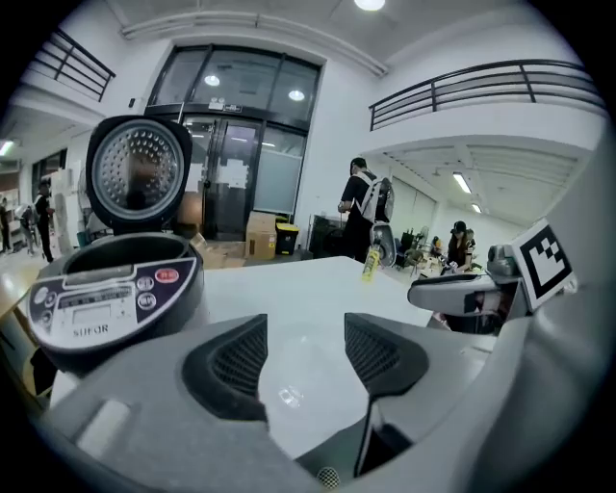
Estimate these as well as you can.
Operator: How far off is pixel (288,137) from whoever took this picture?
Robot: 8 ft
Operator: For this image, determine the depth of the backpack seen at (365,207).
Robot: 4 ft
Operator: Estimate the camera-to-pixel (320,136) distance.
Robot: 8 ft
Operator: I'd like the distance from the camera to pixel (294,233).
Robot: 8 ft
